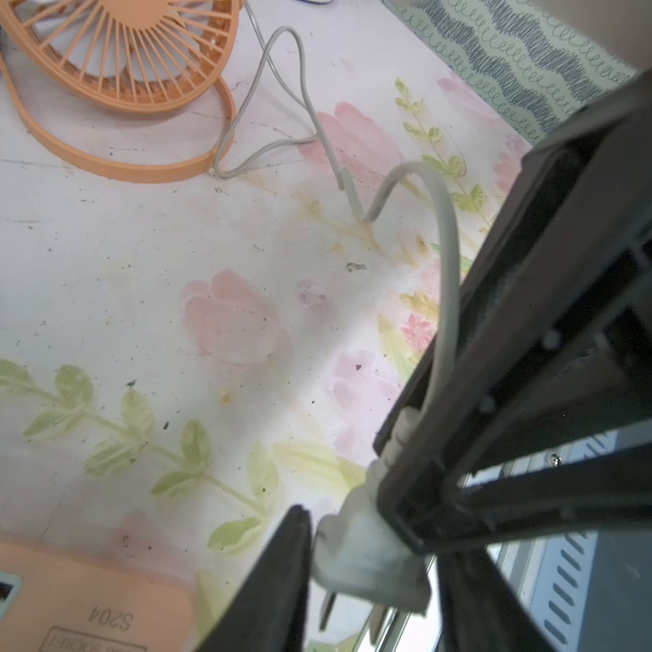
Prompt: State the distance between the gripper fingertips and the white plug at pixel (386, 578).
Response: approx 0.016 metres

